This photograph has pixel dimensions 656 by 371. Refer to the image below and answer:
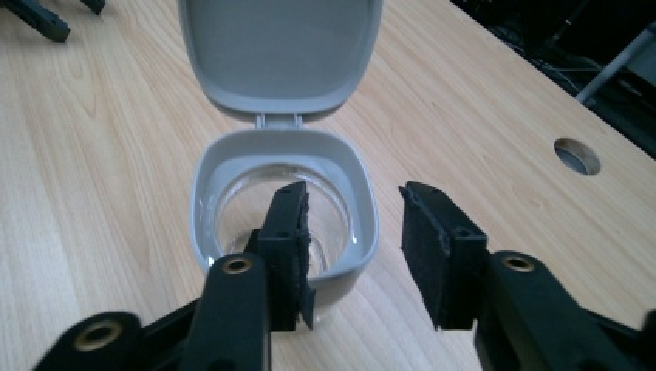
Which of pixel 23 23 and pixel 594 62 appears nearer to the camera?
pixel 23 23

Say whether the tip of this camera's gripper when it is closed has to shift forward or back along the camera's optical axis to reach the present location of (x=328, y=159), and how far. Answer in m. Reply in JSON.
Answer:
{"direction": "forward", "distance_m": 0.041}

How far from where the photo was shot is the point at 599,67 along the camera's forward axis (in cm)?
171.8

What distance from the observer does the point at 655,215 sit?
0.315 m

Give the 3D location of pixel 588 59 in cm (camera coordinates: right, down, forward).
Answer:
(136.0, -65.5, 173.7)

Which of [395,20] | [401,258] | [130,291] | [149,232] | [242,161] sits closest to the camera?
[242,161]

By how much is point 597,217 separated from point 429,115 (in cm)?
17.8

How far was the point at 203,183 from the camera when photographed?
0.465 feet

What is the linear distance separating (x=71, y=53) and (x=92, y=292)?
0.231 metres

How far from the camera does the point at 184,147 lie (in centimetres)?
26.7

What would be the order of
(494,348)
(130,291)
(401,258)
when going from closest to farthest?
1. (494,348)
2. (130,291)
3. (401,258)

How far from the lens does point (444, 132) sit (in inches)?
13.00

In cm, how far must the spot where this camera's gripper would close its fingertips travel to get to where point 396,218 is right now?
16.0

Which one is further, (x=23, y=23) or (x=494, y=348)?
(x=23, y=23)

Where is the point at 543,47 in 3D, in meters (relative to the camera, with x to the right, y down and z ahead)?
(1.123, -0.717, 1.732)

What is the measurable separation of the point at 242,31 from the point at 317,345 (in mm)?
176

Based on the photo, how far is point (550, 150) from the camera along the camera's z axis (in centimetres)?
34.2

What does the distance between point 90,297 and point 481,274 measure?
219mm

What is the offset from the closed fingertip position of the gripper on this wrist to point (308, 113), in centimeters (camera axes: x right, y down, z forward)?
(-1.7, -4.0, 4.3)

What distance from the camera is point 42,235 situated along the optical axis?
0.696 feet

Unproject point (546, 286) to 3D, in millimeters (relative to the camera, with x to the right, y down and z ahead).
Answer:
(39, 18, 60)

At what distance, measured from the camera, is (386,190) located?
0.279 meters

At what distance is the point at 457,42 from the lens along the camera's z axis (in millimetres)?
426

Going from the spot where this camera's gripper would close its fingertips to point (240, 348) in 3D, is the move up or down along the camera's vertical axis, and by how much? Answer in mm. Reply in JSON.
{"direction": "down", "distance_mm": 18}

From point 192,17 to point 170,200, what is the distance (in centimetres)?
14.9

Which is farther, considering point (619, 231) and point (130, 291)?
point (619, 231)

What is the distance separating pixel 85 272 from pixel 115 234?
2.8 cm
